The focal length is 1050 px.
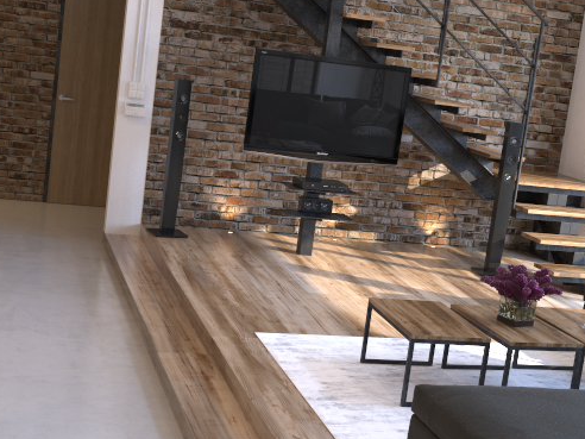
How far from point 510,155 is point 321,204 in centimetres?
151

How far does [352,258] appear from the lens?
8184mm

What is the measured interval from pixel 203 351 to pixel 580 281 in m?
3.40

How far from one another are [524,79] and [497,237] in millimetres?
1243

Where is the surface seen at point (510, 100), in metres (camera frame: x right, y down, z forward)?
(1.69, -0.92, 8.10)

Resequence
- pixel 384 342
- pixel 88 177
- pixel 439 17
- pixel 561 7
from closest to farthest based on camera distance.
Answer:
pixel 384 342 < pixel 439 17 < pixel 561 7 < pixel 88 177

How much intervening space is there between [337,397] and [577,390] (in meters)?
1.16

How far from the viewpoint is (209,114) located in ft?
27.9

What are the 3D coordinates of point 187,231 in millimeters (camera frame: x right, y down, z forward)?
(-838, 94, 8450)

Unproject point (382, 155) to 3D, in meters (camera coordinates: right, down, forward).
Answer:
(0.68, -0.49, 7.94)

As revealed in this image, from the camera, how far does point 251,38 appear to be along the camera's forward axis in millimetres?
8464

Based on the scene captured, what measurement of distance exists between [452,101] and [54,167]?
3.97 m

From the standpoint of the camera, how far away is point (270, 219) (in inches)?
347

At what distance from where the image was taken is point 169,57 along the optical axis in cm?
832

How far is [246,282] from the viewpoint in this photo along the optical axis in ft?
22.9

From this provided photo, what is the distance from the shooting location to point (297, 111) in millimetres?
7697

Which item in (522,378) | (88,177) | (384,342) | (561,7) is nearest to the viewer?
(522,378)

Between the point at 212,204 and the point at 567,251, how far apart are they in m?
2.86

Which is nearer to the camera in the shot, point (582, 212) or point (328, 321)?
point (328, 321)

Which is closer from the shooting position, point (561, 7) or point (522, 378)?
point (522, 378)

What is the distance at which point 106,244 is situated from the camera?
8302mm

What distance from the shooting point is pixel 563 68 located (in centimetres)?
923

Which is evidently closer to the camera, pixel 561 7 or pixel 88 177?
pixel 561 7
